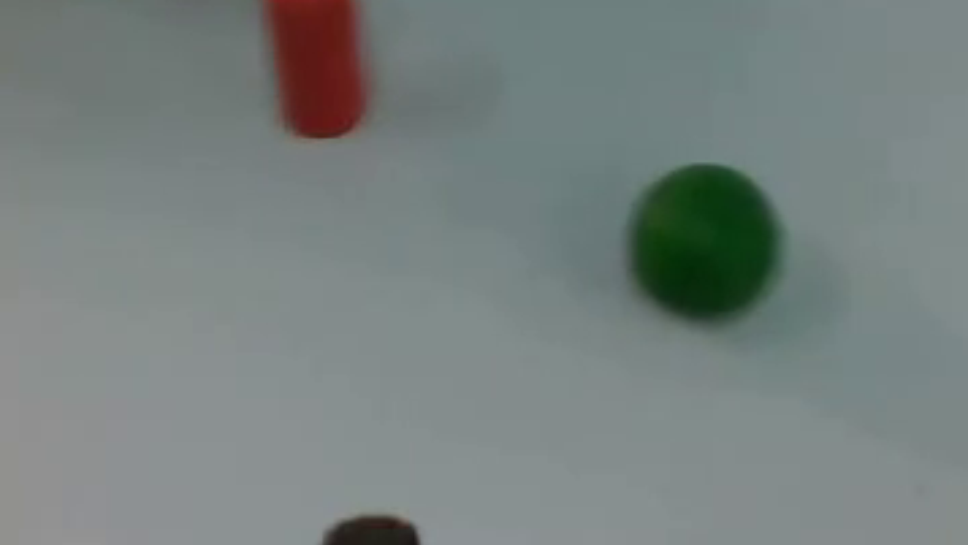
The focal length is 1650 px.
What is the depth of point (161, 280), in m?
0.50
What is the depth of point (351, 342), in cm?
48.0
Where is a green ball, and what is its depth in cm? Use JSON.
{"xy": [703, 231], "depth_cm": 45.8}
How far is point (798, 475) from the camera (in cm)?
44.9
